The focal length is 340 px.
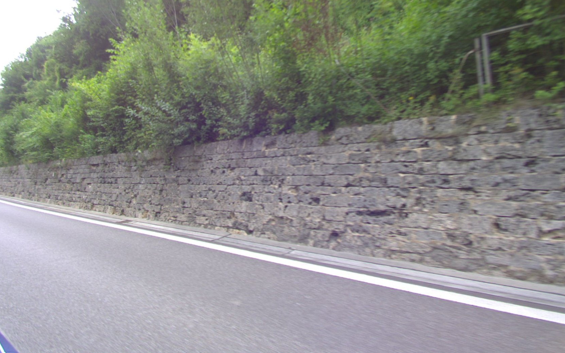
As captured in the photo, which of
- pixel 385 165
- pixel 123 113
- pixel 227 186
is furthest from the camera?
pixel 123 113

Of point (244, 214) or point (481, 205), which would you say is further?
point (244, 214)

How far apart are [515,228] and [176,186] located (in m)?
7.97

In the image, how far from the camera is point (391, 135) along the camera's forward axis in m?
6.00

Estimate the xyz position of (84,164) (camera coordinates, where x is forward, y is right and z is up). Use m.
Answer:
(14.66, -8.89, 0.53)

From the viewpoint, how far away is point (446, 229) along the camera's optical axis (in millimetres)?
5118

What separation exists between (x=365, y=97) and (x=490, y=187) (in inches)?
119

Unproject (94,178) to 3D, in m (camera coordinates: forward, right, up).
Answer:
(13.64, -7.86, -0.09)

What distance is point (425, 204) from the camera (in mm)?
5428

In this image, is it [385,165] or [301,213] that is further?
[301,213]

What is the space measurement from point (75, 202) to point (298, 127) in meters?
11.8

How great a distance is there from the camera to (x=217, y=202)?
8.39m

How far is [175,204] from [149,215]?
129 centimetres

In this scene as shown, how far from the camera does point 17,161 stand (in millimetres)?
24193

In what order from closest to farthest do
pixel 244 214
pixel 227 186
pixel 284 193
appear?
pixel 284 193 < pixel 244 214 < pixel 227 186

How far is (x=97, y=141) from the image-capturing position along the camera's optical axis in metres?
14.4

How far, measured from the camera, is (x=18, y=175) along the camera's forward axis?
75.2 ft

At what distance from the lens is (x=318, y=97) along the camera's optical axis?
6.83 meters

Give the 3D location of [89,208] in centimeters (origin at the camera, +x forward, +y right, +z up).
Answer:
(1317, -780, -125)

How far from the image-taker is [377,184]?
5.95 m

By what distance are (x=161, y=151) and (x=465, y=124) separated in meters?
8.51

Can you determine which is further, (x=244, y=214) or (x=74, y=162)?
(x=74, y=162)

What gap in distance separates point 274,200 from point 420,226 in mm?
2979
